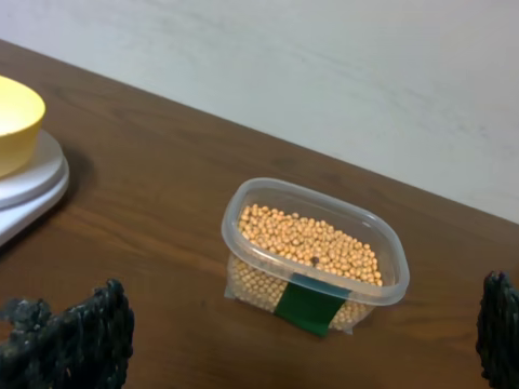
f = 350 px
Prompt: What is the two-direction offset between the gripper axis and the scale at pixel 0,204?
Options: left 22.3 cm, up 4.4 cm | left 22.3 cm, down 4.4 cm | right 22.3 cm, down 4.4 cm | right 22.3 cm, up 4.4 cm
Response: left 22.3 cm, down 4.4 cm

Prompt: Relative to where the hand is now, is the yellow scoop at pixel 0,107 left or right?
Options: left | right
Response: left

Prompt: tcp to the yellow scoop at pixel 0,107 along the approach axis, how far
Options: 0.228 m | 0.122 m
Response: 0.228 m

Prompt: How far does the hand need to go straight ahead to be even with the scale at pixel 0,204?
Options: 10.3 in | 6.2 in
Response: 6.2 in

